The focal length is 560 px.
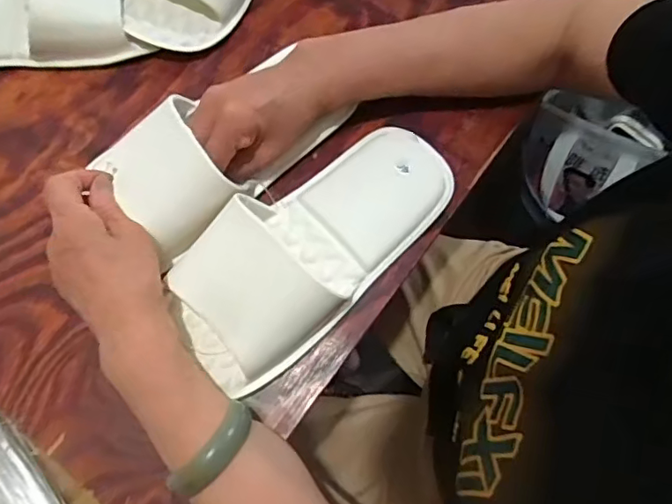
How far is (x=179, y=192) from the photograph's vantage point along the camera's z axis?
0.386 metres

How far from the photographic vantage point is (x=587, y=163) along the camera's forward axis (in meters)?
0.886

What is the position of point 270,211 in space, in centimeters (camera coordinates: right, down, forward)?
(-4.9, -3.0, 41.8)

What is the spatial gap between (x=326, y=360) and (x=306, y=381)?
0.020 meters

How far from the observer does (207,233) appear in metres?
0.367

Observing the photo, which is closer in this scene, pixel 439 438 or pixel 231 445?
pixel 231 445

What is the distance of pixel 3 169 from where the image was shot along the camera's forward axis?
454 mm

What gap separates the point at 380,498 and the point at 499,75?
15.12 inches

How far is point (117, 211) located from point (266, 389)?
16.1 centimetres

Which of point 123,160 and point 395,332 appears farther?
point 395,332

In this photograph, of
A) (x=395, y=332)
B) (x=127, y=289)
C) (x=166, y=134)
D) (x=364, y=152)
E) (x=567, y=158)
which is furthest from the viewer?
(x=567, y=158)

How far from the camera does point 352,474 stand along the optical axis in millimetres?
535

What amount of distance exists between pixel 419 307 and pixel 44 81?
1.356 ft

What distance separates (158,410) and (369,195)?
0.212 meters

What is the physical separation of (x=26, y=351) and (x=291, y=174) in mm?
238

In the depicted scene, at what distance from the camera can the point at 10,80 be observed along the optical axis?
47.7 cm

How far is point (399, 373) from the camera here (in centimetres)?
62.6

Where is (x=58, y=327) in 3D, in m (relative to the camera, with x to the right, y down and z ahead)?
(-0.207, 0.056, 0.411)

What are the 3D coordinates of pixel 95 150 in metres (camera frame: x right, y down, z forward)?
(-0.201, -0.085, 0.462)

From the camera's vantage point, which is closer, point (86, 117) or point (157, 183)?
point (157, 183)

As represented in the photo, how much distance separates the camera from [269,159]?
1.361ft

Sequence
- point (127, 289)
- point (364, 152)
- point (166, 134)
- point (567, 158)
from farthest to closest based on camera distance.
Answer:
point (567, 158) → point (364, 152) → point (166, 134) → point (127, 289)

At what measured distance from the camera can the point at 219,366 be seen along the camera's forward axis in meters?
0.390
